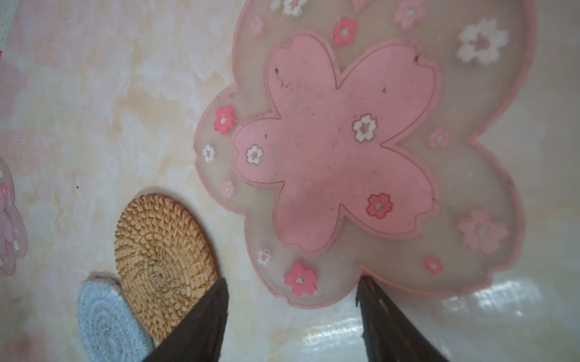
Prompt: The surface at (80, 13) vs the surface at (501, 327), which is nearer the lens?
Response: The surface at (501, 327) is the nearer one.

Prompt: Which lies at the greater depth: the pink flower coaster at (329, 150) or the surface at (209, 218)?
Response: The surface at (209, 218) lies farther out.

Prompt: If you stretched a string from the surface at (489, 212) straight to the pink flower coaster at (329, 150), how long would it be? Give it in mm.
Response: 65mm

Prompt: depth from camera for the surface at (404, 132)
Give it in mm.
Response: Around 83mm.

